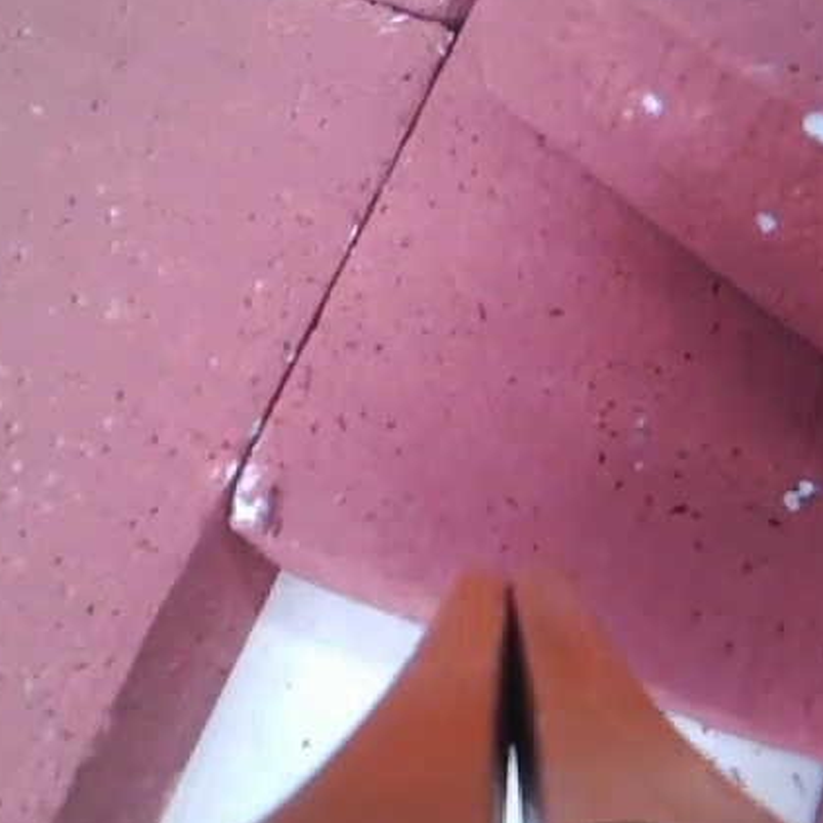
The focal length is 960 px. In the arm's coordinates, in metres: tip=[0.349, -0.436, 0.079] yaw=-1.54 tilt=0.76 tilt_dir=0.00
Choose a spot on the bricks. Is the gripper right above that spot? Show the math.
Bricks: pixel (581, 388)
Spot straight below the gripper: (500, 678)
Error right in the image ≈ 0.015 m
Error up in the image ≈ 0.051 m
Image right, in the arm's axes = (cos(yaw), sin(yaw)) = (cos(-1.54), sin(-1.54)) = (0.031, -1.000)
Image up, in the arm's axes = (-sin(yaw), cos(yaw)) = (1.000, 0.031)
Move = error right × image right + error up × image up = 0.015 × (0.031, -1.000) + 0.051 × (1.000, 0.031) = (0.051, -0.013) m
Target = tip + move = (0.349, -0.436) + (0.051, -0.013) = (0.400, -0.449) m
Distance to move = √(0.051² + (-0.013)²) = 0.053 m
Lined up (within 0.02 m)? 0.053 ≥ 0.02, so no
